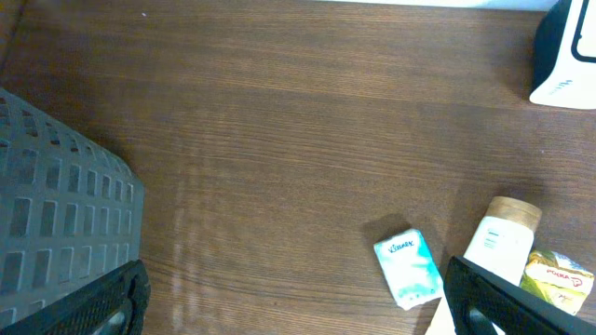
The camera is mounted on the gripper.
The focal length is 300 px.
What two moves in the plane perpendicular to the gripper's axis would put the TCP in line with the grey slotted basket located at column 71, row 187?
Left: 7.8 inches and down: 2.2 inches.
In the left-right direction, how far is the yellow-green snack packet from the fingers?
Right: 10.6 inches.
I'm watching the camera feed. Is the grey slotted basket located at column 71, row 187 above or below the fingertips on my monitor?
Above.
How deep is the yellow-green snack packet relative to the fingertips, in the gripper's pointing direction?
6.2 inches.
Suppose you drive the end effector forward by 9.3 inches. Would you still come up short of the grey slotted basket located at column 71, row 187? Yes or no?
No.
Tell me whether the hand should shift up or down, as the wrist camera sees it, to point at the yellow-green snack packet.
Down.
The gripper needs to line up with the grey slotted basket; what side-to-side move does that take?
Left: 7.8 inches.
